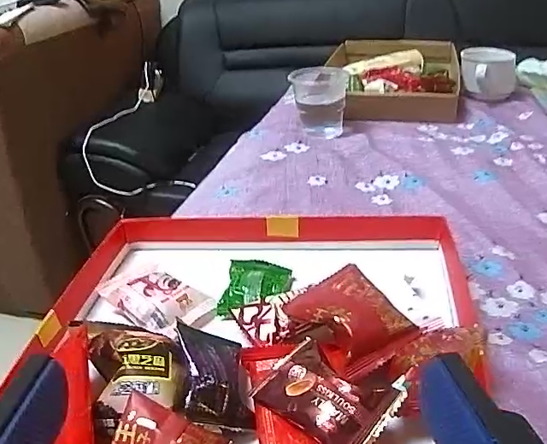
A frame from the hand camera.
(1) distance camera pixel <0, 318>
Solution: 56.9 inches
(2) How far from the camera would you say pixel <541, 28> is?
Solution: 56.0 inches
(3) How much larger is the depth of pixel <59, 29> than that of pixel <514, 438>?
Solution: 47.0 inches
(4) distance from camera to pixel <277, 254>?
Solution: 15.2 inches
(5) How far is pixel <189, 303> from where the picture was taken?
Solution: 13.0 inches
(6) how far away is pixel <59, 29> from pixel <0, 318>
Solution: 34.6 inches
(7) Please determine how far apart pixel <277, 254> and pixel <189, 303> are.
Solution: 3.3 inches
